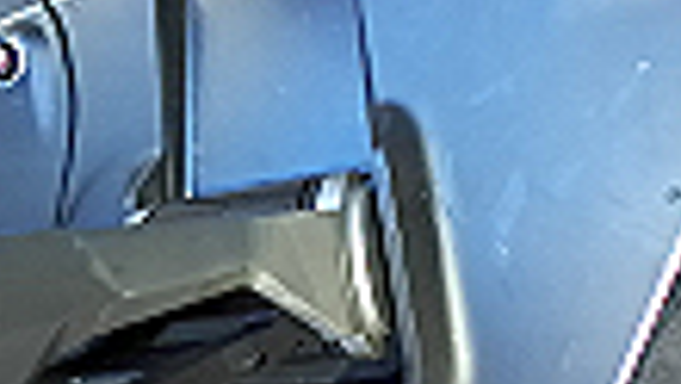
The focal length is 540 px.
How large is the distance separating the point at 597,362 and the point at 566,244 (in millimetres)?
81

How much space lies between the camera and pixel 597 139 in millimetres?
389

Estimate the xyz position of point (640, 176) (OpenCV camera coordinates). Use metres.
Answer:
(0.205, -0.011, 0.378)

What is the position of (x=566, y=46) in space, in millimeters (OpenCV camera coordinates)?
(165, -107, 403)

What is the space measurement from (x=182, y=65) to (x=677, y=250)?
1.448ft

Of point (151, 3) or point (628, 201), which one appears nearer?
point (628, 201)

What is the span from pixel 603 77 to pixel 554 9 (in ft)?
0.208

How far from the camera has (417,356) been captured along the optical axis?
0.401 meters

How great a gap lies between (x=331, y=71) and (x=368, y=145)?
0.080 meters

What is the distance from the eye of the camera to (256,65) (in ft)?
1.671

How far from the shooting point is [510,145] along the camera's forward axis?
15.89 inches

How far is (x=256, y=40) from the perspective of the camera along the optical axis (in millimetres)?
515

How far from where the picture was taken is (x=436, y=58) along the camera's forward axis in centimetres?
42.8

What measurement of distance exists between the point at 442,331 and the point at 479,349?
29mm

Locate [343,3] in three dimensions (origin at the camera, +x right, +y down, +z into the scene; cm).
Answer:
(0.2, -17.3, 49.7)

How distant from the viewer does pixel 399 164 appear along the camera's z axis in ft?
1.384

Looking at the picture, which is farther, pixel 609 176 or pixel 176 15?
pixel 176 15

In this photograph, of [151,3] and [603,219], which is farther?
[151,3]

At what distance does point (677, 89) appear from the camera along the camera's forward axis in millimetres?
378

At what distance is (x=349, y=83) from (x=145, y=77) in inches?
7.68

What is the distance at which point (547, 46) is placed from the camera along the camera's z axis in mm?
406
